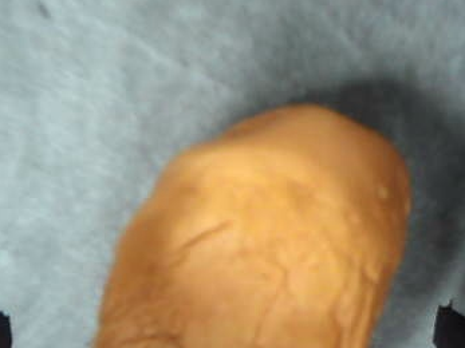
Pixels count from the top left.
- How far does the potato at <260, 253> sit from the gripper fingertips?
a) 0.035 m
b) 0.062 m
- a
